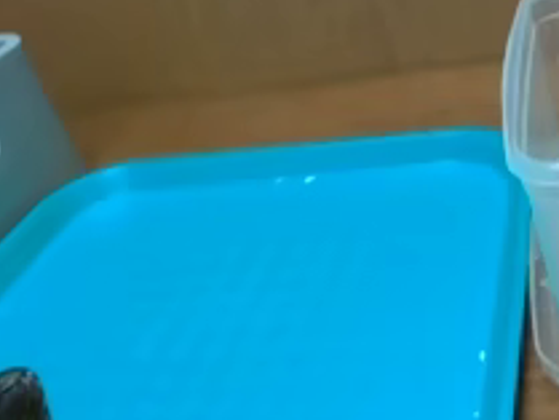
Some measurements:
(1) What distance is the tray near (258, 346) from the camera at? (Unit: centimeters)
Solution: 41.0 cm
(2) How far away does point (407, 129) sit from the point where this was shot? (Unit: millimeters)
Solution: 557 mm
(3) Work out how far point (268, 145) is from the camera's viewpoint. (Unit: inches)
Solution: 23.4 in
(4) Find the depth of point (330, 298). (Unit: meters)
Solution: 0.424 m
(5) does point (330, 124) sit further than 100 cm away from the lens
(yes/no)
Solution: no
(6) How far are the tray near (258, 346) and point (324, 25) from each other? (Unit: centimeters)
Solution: 30.2 cm
